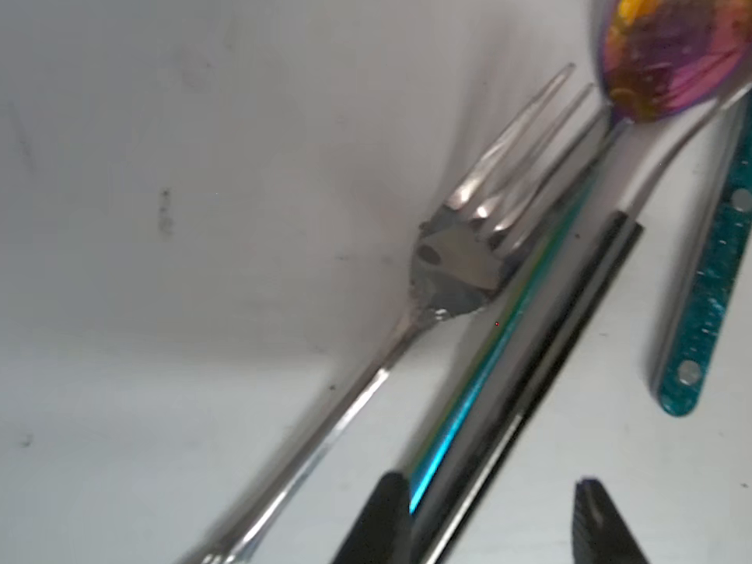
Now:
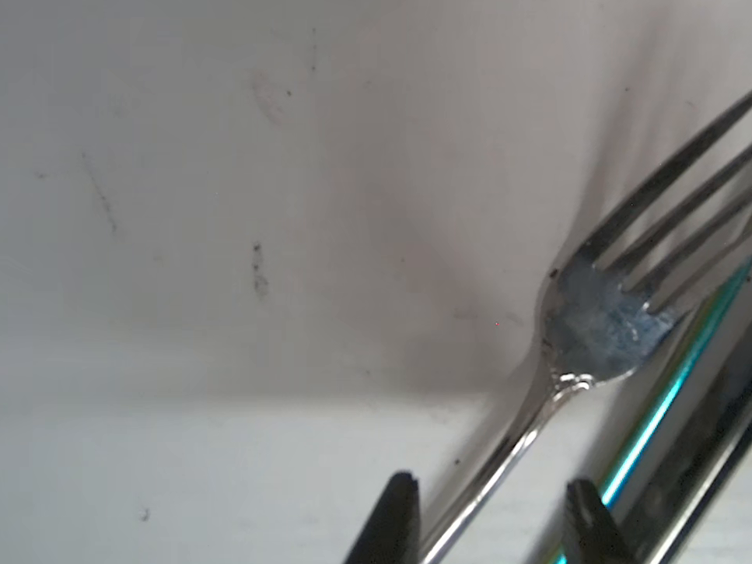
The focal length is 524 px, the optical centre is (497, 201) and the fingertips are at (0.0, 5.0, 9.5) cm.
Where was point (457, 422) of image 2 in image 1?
[334, 351]
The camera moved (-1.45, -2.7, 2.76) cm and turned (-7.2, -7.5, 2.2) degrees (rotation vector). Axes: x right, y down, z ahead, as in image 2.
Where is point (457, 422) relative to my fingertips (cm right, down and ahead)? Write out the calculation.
Match in image 1: (334, 351)
Lens distortion: small
Without the rotation = (334, 351) rotated by (7.2, 7.5, -2.2) degrees = (414, 283)
Disparity in y = 283 − 422 = -139 px
Pixels from centre = 283 − 201 = 82 px
Depth = (focal length × move down − pixels from centre × move ahead) / disparity = (524 × (-2.7) − 82 × 2.76) / (-139) = (-1414.8 − 226.32) / (-139) = -1641.12 / (-139) = 11.8 cm
Right of the camera ≈ -0.9 cm
Down from the camera ≈ 4.7 cm
Offset = (right, down, depth) − fingertips = (-0.9, 4.7, 11.8) − (0.0, 5.0, 9.5) = (-0.9, -0.3, 2.3) cm
Between the fingers? no
